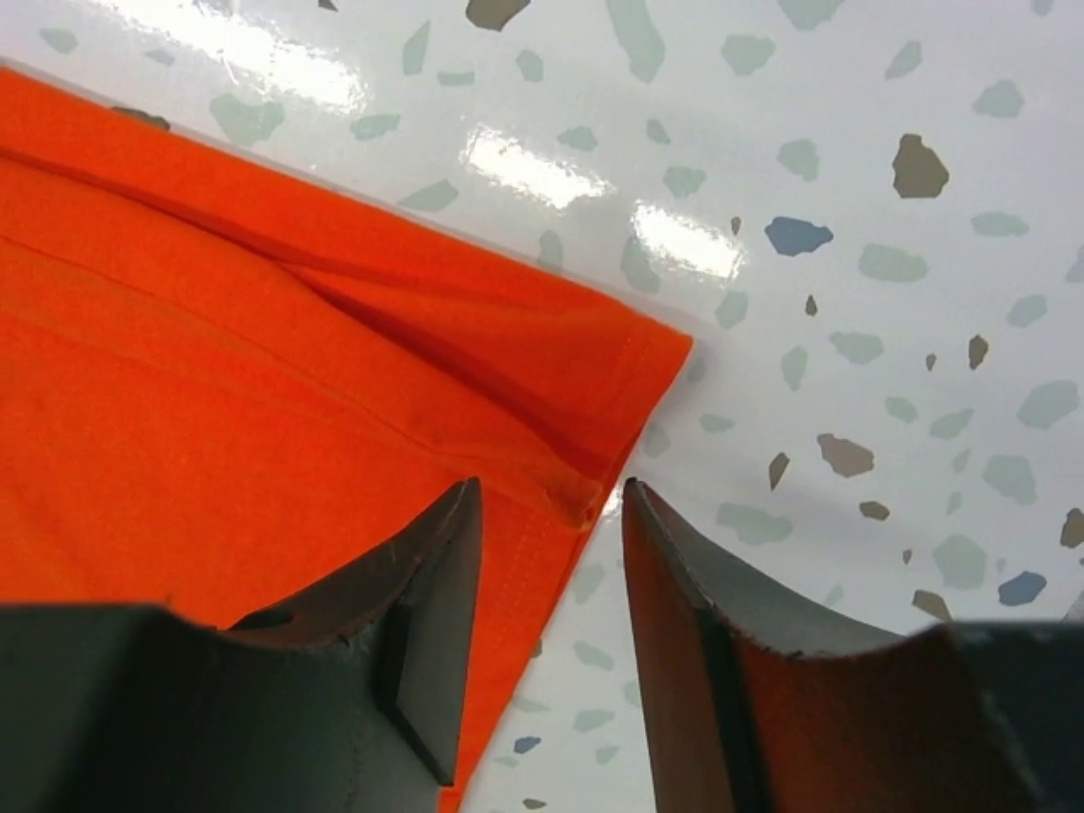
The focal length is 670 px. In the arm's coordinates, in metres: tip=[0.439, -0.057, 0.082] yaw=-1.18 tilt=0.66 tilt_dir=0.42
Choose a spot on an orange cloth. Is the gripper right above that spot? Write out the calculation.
Orange cloth: at (258, 365)
Where the gripper would land: (555, 438)
Gap right in the image ≈ -0.092 m
Gap up in the image ≈ 0.022 m
Image right, in the arm's axes = (cos(yaw), sin(yaw)) = (cos(-1.18), sin(-1.18)) = (0.381, -0.925)
Image up, in the arm's axes = (-sin(yaw), cos(yaw)) = (0.925, 0.381)
Move = gap right × image right + gap up × image up = -0.092 × (0.381, -0.925) + 0.022 × (0.925, 0.381) = (-0.015, 0.093) m
Goal = tip + move = (0.439, -0.057) + (-0.015, 0.093) = (0.424, 0.036) m
Distance to move = √((-0.015)² + 0.093²) = 0.094 m
Lined up (within 0.02 m)? 0.094 ≥ 0.02, so no
